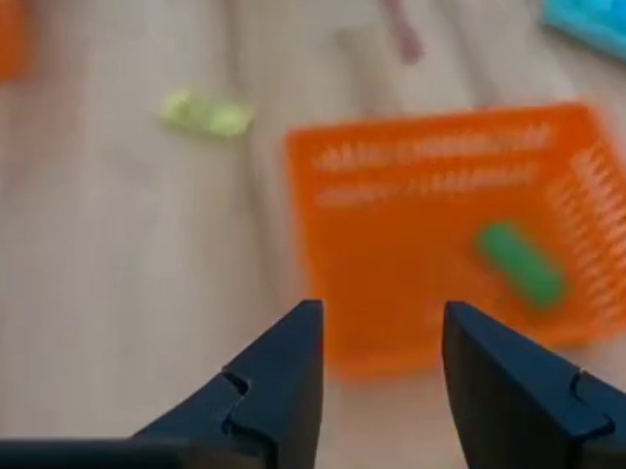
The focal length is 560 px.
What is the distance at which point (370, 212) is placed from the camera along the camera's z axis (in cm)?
29.0

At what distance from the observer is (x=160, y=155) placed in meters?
0.313

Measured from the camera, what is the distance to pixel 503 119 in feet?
0.852

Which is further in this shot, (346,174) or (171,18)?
(171,18)

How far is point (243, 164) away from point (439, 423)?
0.168m

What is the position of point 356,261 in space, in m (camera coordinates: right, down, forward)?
(0.022, 0.014, 0.278)

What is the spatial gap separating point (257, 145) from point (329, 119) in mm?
46

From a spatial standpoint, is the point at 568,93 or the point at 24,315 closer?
the point at 24,315

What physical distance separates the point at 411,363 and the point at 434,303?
0.197 feet

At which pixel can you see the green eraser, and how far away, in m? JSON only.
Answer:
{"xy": [518, 263], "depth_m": 0.269}

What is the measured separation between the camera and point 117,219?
0.291m

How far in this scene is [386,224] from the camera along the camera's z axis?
0.950ft

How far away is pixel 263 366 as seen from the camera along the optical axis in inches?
3.02

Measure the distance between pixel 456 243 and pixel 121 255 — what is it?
0.168 m

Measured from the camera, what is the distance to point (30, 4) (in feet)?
1.241

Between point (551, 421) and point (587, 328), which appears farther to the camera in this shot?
point (587, 328)

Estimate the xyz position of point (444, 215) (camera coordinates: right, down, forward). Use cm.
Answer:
(7.0, -1.0, 29.3)

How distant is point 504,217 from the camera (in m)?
0.291
